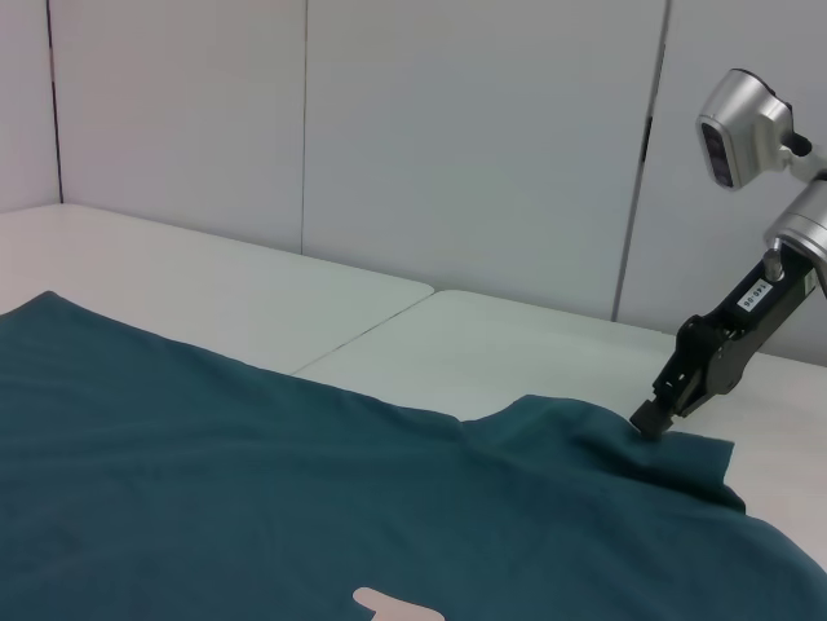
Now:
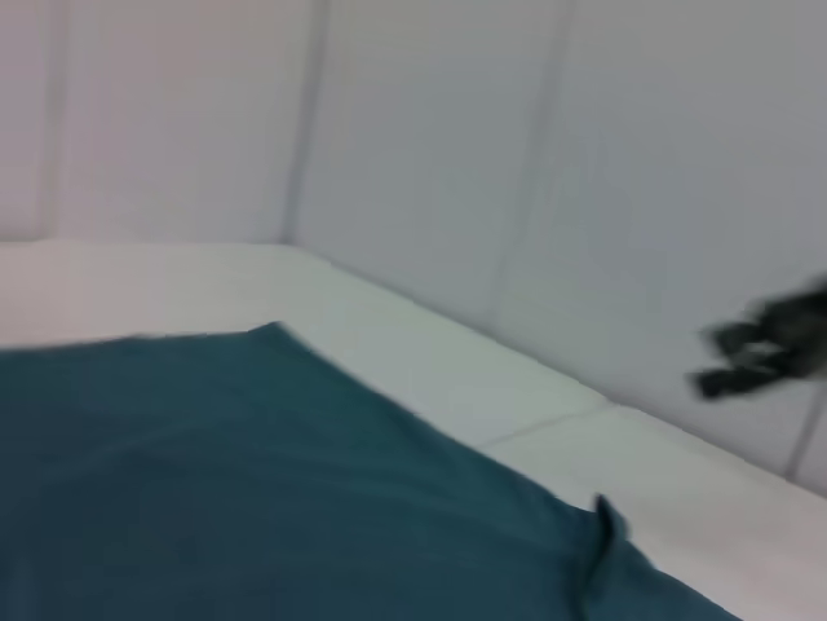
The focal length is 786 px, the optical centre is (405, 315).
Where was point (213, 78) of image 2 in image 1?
out of view
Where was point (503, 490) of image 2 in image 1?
[328, 410]
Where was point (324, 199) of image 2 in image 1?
[88, 145]
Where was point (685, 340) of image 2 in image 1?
[494, 209]
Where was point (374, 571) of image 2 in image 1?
[181, 542]
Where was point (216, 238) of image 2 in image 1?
out of view
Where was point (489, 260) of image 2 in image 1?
[282, 172]
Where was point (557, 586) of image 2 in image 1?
[394, 495]
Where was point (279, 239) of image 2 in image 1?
[50, 201]
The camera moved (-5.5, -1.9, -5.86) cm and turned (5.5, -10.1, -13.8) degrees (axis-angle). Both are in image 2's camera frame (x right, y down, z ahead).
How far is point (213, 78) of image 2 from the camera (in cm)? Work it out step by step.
In image 1: out of view, so can't triangulate
Depth by eye ≈ 105.9 cm
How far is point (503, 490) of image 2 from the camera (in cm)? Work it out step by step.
In image 1: (328, 410)
Lens distortion: small
With the camera's turn undone = (328, 410) rotated by (-5.5, 10.1, 13.8) degrees = (436, 482)
Shift in x = 436 - 503 = -67 px
Pixels from centre = 436 - 405 = 31 px
Depth = (focal length * move right - pixels from centre * move ahead) / shift = (786 * (-5.5) - 31 * (-5.86)) / (-67) = (-4323 - (-181.66)) / (-67) = -4141.34 / (-67) = 61.8 cm
